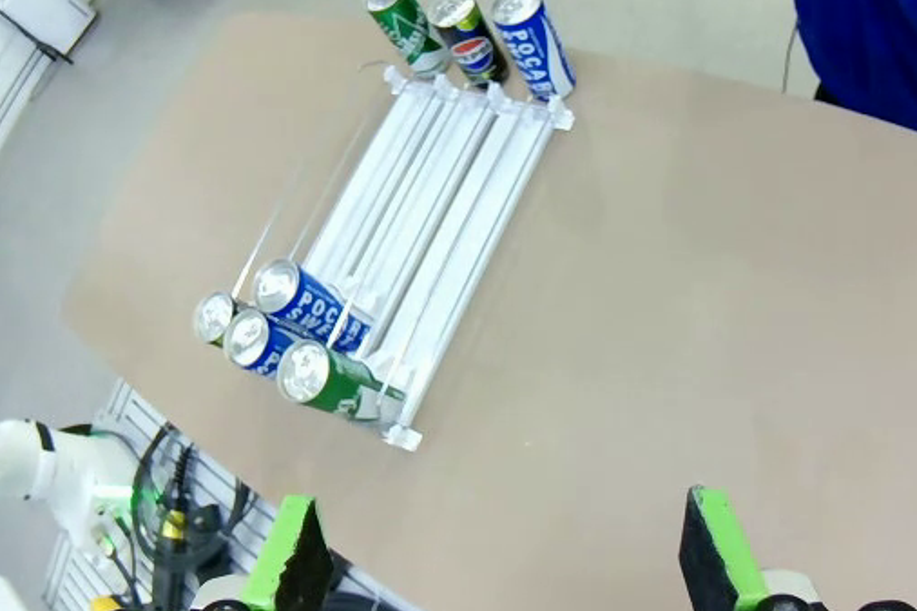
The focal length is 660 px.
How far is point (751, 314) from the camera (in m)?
0.548
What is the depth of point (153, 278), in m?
0.827
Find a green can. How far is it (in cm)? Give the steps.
Position in the image: (319, 378)
Edges: (329, 410), (350, 359)
Span in the image = sqrt((350 - 329)^2 + (410 - 359)^2) = 55 px
Actual span: about 4.5 cm
Depth = focal length * actual span / span in the image = 660 * 4.5 / 55 = 54.0 cm
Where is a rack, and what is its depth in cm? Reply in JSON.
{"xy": [403, 245], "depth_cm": 68.7}
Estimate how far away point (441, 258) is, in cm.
66.5
